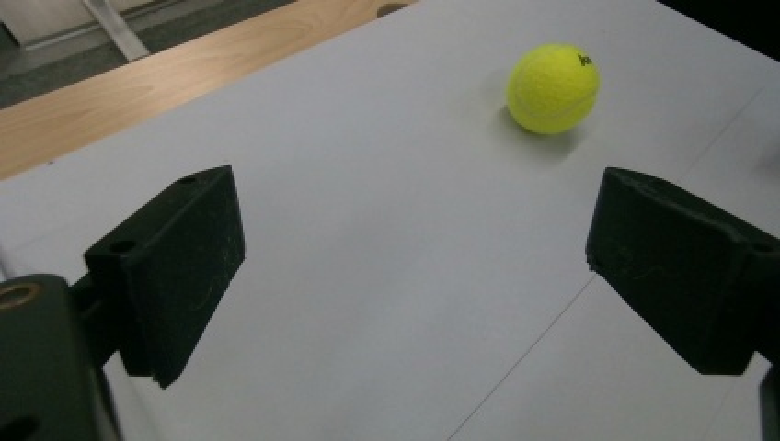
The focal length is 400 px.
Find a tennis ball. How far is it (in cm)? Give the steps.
Pixel: (554, 78)
Opposite edges: (506, 89), (598, 89)
Apparent size = 598 - 506 = 92 px
Actual size ≈ 6.4 cm
Depth = focal length × actual size / apparent size = 400 × 6.4 / 92 = 27.8 cm
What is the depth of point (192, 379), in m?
0.204
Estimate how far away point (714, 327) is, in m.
0.066
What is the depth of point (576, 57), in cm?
28.1
